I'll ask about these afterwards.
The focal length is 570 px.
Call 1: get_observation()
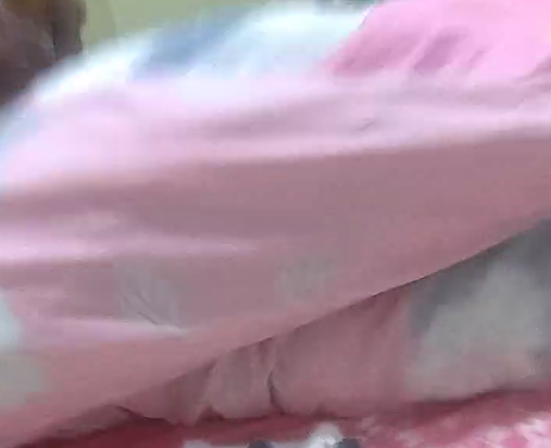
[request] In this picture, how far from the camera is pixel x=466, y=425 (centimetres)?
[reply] 44.2 cm
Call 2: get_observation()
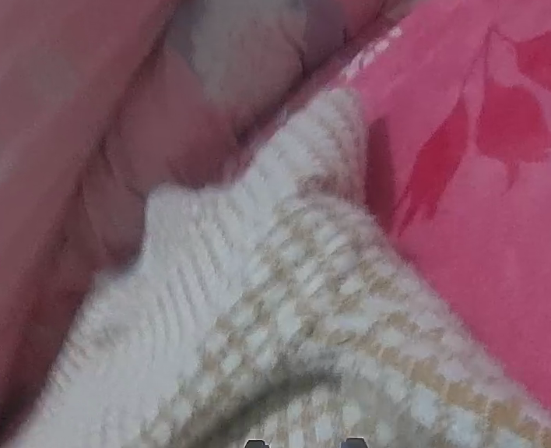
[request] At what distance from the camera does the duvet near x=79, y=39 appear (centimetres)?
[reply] 43.2 cm
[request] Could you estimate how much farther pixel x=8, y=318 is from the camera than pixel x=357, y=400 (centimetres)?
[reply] 37.6 cm
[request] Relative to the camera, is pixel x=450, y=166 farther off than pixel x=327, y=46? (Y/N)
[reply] N
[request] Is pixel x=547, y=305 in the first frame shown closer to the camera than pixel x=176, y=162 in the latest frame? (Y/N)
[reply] Y
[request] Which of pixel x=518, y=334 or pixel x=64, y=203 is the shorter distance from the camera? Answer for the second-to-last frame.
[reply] pixel x=64, y=203
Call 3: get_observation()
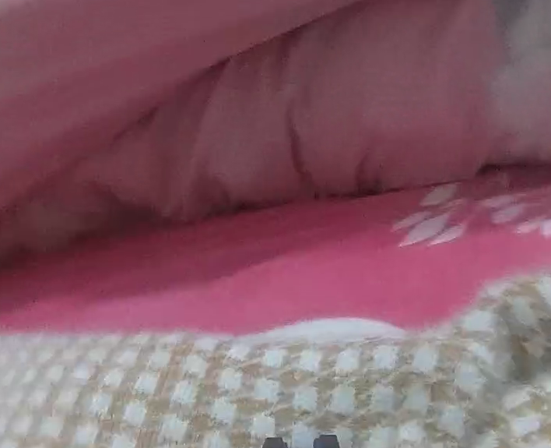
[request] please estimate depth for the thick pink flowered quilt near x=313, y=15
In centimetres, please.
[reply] 28.8 cm
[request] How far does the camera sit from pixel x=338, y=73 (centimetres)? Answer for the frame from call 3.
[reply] 30.1 cm
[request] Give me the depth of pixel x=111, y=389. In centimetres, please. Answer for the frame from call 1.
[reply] 41.4 cm
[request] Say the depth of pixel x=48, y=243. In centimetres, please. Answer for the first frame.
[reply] 34.6 cm
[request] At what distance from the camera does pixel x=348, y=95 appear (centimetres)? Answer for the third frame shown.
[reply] 30.3 cm
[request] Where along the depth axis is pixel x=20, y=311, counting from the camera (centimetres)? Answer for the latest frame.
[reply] 33.6 cm
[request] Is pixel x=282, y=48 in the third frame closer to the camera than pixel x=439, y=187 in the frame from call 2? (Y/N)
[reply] N
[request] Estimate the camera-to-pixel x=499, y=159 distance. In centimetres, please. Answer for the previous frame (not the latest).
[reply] 22.4 cm
